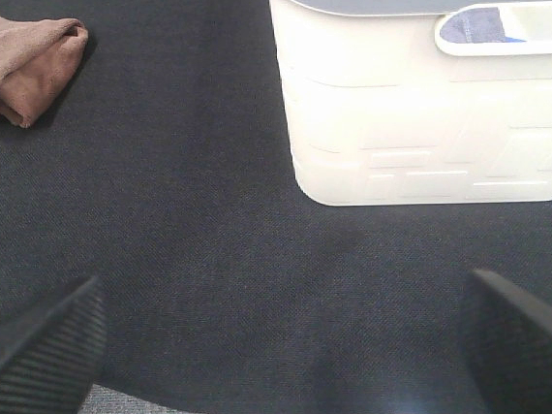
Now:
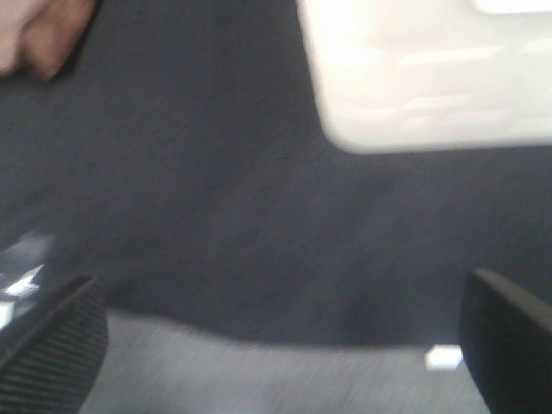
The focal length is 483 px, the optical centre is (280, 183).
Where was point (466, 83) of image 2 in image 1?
[425, 136]
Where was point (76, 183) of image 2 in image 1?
[36, 229]
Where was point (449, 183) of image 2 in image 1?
[415, 243]
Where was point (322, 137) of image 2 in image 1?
[289, 196]
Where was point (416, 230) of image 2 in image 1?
[382, 288]
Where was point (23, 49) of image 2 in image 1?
[2, 97]
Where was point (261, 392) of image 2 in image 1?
out of view
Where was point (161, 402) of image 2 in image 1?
out of view
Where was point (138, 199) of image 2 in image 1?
[99, 247]
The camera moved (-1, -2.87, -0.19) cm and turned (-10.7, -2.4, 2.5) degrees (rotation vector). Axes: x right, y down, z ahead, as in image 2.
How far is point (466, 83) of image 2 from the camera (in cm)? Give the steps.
Match in image 1: (425, 136)
Lens distortion: small
Without the rotation = (425, 136) rotated by (10.7, 2.4, -2.5) degrees = (449, 34)
Shift in y = 34 - 83 = -49 px
Pixels from centre = 34 - 183 = -149 px
Depth = (focal length × move down - pixels from centre × move ahead) / shift = (483 × (-2.87) - (-149) × (-0.19)) / (-49) = (-1386.21 - 28.31) / (-49) = -1414.52 / (-49) = 28.9 cm
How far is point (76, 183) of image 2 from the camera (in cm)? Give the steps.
Match in image 1: (36, 229)
Lens distortion: small
Without the rotation = (36, 229) rotated by (10.7, 2.4, -2.5) degrees = (62, 148)
Shift in y = 148 - 183 = -35 px
Pixels from centre = 148 - 183 = -35 px
Depth = (focal length × move down - pixels from centre × move ahead) / shift = (483 × (-2.87) - (-35) × (-0.19)) / (-35) = (-1386.21 - 6.65) / (-35) = -1392.86 / (-35) = 39.8 cm
